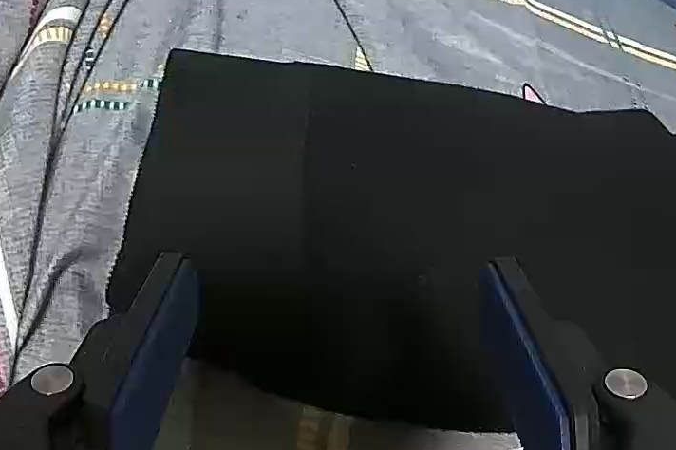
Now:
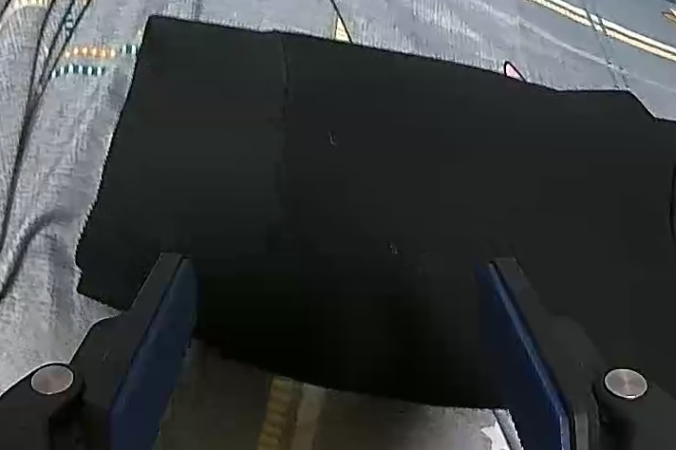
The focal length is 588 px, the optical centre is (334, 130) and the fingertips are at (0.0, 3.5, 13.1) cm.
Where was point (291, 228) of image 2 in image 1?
[305, 247]
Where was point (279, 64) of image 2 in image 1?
[302, 95]
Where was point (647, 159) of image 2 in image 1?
[663, 175]
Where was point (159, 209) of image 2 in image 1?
[180, 236]
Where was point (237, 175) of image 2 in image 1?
[264, 210]
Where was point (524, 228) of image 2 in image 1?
[539, 245]
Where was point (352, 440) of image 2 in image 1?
out of view
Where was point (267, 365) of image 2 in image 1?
[285, 389]
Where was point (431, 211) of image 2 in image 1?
[456, 239]
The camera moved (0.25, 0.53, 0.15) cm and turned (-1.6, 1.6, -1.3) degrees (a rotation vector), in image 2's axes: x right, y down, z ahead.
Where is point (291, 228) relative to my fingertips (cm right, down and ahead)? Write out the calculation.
Same point in image 1: (305, 247)
Lens distortion: small
With the camera's turn undone = (305, 247) rotated by (1.6, -1.6, 1.3) degrees = (286, 229)
Disparity in x = 286 - 291 = -5 px, too small to triangulate
Depth by eye ~ 17.0 cm
Right of the camera = (x - centre x) * depth / focal length = (291 - 334) * 17.0 / 588 = -1.2 cm
Down from the camera = (y - centre y) * depth / focal length = (228 - 130) * 17.0 / 588 = 2.8 cm
From the fingertips = (right, down, depth) - fingertips = (-1.2, 2.8, 17.0) - (0.0, 3.5, 13.1) = (-1.2, -0.7, 3.9) cm
Would the fingertips close on that exact spot? no
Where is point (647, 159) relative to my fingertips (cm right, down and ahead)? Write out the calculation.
Same point in image 1: (663, 175)
Lens distortion: too large to triangulate
Depth by eye ~ 24.1 cm
Right of the camera ~ 14.3 cm
Down from the camera ~ 1.4 cm
From the fingertips = (right, down, depth) - fingertips = (14.3, 1.4, 24.1) - (0.0, 3.5, 13.1) = (14.3, -2.1, 11.0) cm
Would the fingertips close on that exact spot? no
